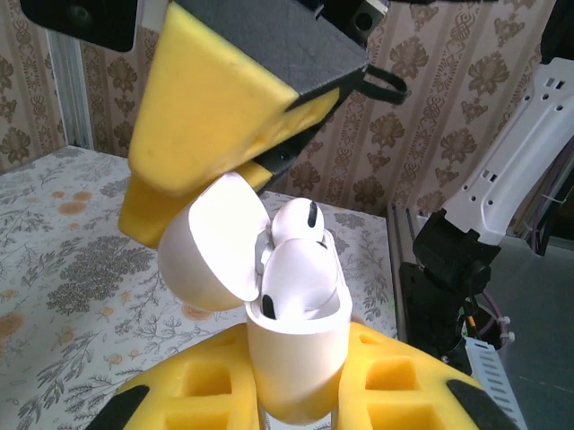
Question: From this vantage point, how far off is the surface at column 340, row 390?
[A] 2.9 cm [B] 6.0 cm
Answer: [B] 6.0 cm

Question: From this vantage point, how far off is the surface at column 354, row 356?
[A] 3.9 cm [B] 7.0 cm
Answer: [B] 7.0 cm

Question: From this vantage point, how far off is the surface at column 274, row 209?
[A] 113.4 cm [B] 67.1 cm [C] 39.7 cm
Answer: [B] 67.1 cm

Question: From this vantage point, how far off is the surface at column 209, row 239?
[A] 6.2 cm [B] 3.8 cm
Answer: [A] 6.2 cm

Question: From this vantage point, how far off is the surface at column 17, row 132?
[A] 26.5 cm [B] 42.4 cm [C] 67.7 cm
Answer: [C] 67.7 cm

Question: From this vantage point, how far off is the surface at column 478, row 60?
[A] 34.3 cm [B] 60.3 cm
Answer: [B] 60.3 cm

